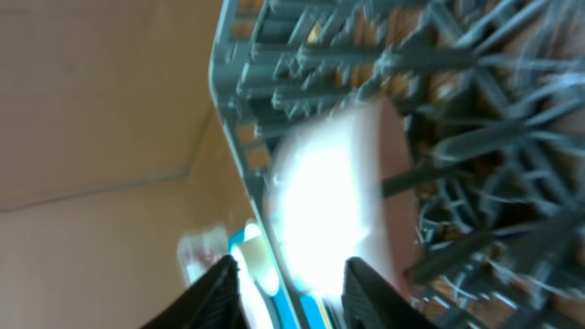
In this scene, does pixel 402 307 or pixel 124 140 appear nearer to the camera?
pixel 402 307

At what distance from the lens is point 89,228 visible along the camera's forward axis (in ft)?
3.136

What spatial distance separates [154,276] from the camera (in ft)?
3.284

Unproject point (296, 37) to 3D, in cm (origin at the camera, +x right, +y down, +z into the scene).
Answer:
(0.8, -14.2, 33.4)

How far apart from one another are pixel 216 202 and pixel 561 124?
80.2 centimetres

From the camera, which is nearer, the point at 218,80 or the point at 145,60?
the point at 218,80

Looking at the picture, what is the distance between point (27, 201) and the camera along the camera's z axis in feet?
2.946

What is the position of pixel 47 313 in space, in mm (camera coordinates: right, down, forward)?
(-702, 434, 853)

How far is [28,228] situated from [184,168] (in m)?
0.486

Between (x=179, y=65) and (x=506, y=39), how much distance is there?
49.1cm

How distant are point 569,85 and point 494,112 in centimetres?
4.0

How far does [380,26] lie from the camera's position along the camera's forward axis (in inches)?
9.89

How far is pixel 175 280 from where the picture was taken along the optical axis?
1.028 metres

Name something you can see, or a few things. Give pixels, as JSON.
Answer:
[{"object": "white dish", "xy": [330, 201]}]

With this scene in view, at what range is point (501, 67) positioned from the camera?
7.10 inches

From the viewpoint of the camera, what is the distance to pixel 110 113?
0.601 metres

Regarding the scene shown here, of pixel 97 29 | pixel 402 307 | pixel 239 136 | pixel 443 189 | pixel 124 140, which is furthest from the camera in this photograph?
pixel 124 140

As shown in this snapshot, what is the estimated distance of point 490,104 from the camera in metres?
0.192
